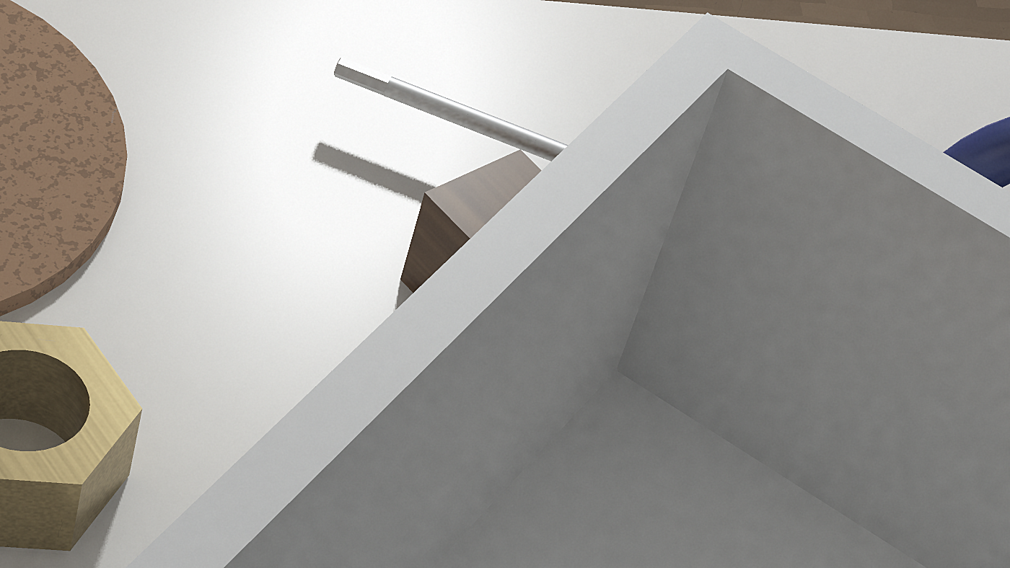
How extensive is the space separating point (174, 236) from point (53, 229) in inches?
0.87

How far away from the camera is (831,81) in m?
0.58

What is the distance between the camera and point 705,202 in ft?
1.55

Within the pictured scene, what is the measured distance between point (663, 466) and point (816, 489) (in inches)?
1.03

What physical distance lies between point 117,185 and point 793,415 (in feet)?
0.41

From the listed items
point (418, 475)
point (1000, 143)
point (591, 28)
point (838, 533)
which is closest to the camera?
point (418, 475)

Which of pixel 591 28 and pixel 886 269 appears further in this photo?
pixel 591 28

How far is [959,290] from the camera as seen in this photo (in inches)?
17.86

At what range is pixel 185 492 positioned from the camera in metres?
0.47

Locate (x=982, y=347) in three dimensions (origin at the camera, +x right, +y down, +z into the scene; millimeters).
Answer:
(75, 10, 457)

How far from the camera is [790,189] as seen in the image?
18.17 inches

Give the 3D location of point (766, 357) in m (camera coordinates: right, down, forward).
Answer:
(0.043, 0.012, 0.485)

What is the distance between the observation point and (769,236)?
1.540 feet

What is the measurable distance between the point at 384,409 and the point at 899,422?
11.6 cm

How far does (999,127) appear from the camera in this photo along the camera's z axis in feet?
1.50

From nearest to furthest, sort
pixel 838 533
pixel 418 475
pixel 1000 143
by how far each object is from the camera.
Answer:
pixel 418 475 < pixel 1000 143 < pixel 838 533

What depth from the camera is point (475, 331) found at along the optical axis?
41.1 cm

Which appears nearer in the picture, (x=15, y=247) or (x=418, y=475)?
(x=418, y=475)

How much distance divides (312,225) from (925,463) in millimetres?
117

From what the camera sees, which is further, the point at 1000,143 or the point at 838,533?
the point at 838,533

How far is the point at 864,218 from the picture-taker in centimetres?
45.6

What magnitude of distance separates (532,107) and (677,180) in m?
0.09

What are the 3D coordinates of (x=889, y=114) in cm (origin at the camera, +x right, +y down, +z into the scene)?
(7.5, -3.3, 57.3)
